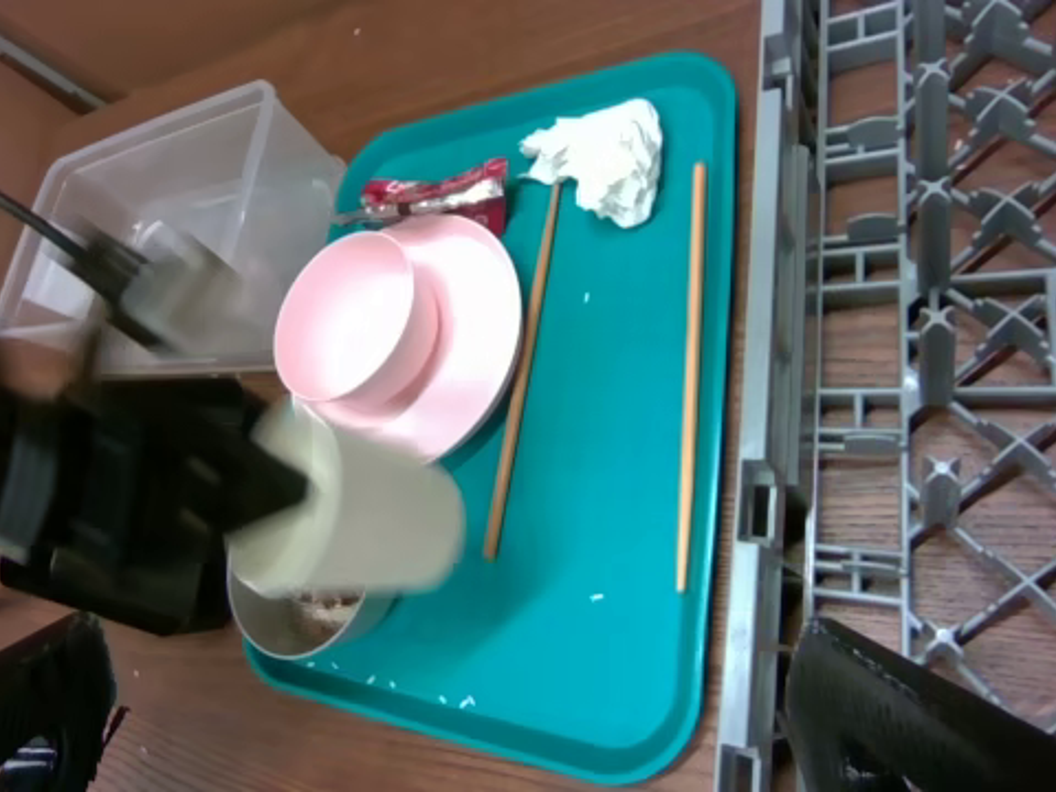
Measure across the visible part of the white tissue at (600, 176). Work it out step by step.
Physical size ~ 6.7 cm
Edges: (585, 117), (612, 221)
Size in pixels = sqrt((612 - 585)**2 + (221 - 117)**2) = 107 px
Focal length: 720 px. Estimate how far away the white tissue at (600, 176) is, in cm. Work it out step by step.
Depth = focal length * physical size / size in pixels = 720 * 6.7 / 107 = 45.1 cm
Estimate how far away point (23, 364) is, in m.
0.814
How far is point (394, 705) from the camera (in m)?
0.405
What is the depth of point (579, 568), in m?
0.377
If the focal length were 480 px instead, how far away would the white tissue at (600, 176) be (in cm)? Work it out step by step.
Depth = focal length * physical size / size in pixels = 480 * 6.7 / 107 = 30.1 cm
